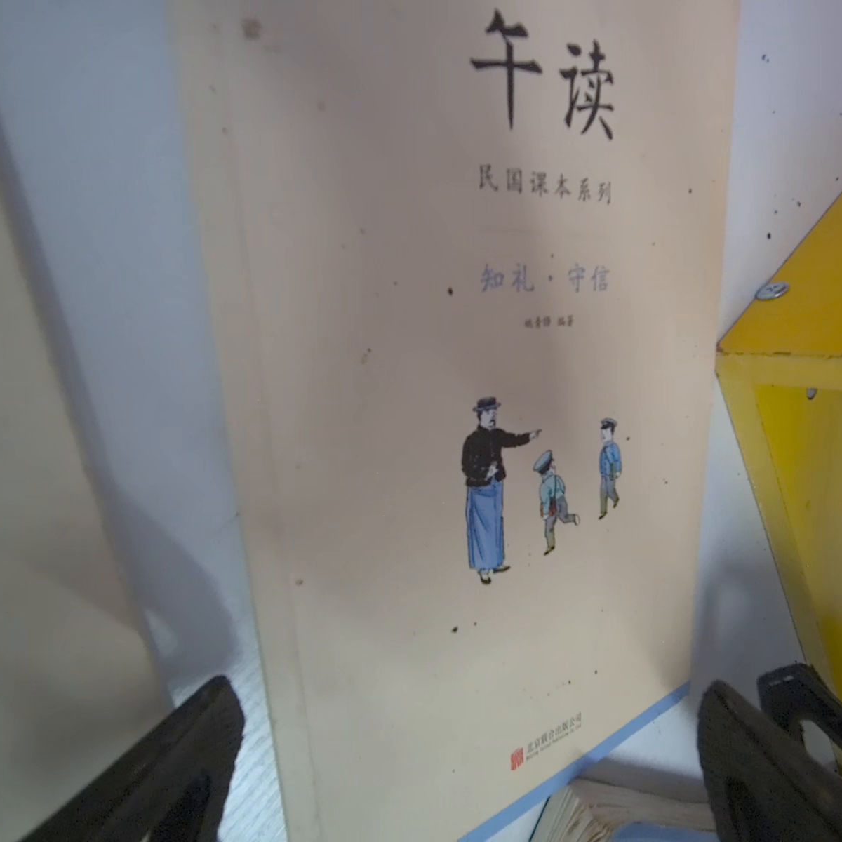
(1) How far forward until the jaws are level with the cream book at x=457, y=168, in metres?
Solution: 0.06 m.
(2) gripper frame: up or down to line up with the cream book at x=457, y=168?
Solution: Up.
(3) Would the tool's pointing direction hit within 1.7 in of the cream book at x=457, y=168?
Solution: No.
